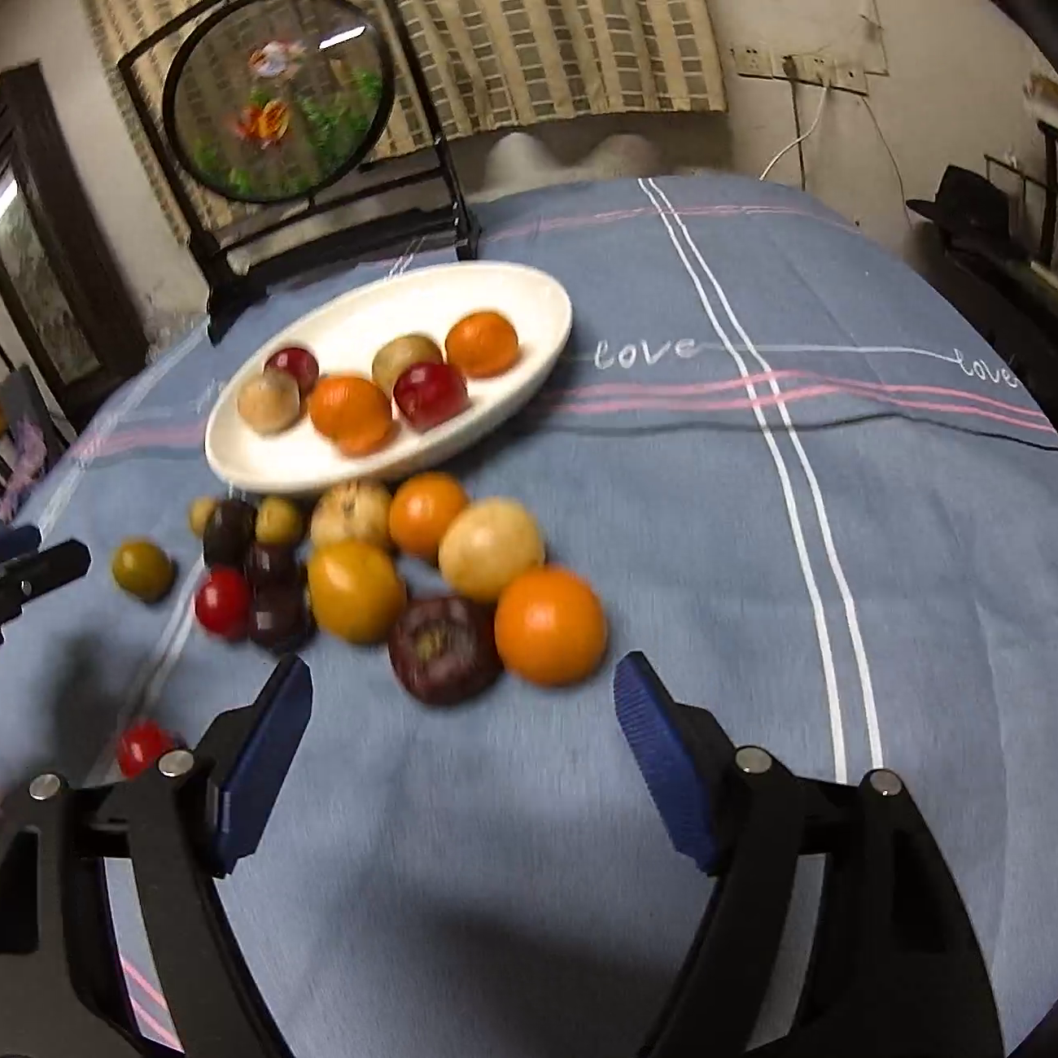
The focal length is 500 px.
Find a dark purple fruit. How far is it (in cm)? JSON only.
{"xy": [443, 646], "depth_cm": 16.8}
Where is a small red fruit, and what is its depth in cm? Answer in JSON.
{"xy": [144, 745], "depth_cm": 16.4}
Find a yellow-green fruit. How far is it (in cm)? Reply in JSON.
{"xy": [144, 570], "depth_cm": 24.3}
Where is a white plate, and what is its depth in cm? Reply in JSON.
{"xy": [521, 294], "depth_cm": 32.7}
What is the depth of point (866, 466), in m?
0.173
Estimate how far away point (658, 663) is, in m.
0.158
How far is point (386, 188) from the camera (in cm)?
47.5
